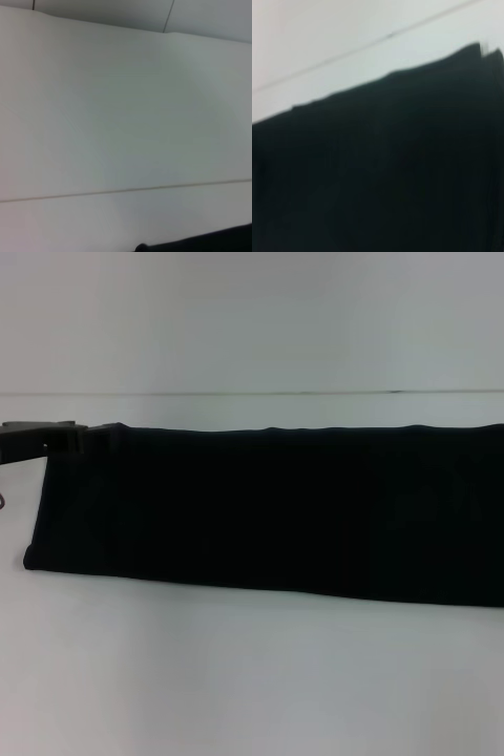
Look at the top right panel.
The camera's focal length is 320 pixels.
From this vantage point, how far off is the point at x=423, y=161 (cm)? Roughly 29.7 cm.
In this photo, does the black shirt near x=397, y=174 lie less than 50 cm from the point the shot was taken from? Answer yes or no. yes
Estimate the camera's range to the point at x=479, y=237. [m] It's about 0.241 m away.
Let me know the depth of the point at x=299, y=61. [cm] The point at x=299, y=61 sits about 52.6 cm away.
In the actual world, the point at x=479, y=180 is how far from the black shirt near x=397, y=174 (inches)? That's roughly 3.2 in.
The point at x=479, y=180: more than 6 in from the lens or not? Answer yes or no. yes
